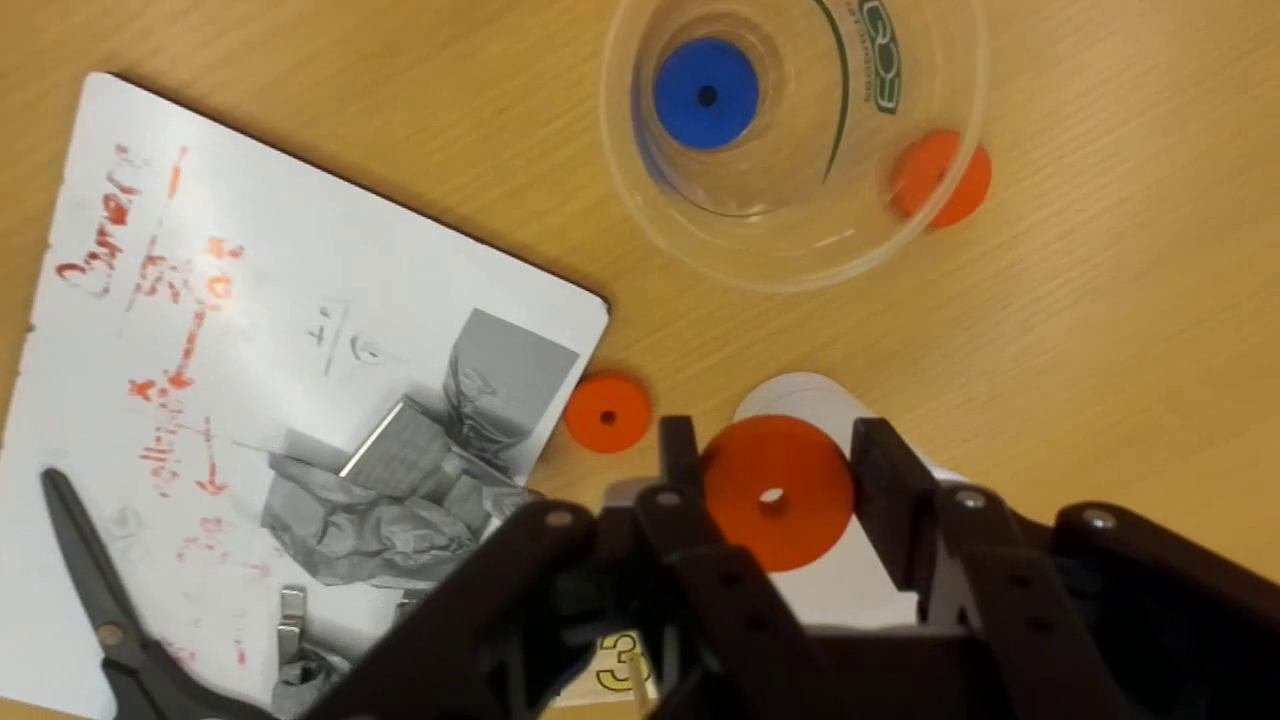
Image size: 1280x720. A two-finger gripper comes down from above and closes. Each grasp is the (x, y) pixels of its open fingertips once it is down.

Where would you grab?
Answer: [[678, 173], [727, 6]]

